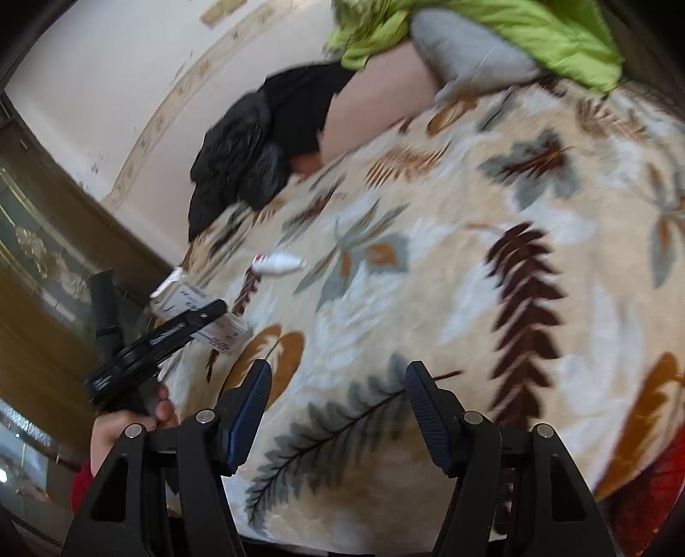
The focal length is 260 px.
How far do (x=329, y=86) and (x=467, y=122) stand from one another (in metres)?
0.402

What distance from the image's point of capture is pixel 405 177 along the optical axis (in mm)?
332

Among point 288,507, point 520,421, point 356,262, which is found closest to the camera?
point 520,421

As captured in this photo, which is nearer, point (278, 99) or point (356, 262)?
point (356, 262)

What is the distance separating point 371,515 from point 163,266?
1.366 m

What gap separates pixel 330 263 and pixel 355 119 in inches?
18.36

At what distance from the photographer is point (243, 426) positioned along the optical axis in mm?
79

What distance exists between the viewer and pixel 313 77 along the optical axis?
53.3 cm

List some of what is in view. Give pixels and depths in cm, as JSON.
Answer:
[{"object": "small bottle", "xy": [278, 264], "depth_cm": 37.6}]

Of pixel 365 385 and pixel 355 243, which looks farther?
pixel 355 243

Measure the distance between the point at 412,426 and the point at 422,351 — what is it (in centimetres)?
5.2

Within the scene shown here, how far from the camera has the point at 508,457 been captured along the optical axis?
5.8cm

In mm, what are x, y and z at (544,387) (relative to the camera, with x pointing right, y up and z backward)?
(119, -52, -110)

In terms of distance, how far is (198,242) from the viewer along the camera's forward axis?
2.508 ft

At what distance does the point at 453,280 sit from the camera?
194mm

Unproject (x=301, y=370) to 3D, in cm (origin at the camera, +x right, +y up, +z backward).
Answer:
(-3.3, -6.8, -23.5)

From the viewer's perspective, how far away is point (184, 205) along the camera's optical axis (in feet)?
3.305

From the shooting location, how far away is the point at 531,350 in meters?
0.126
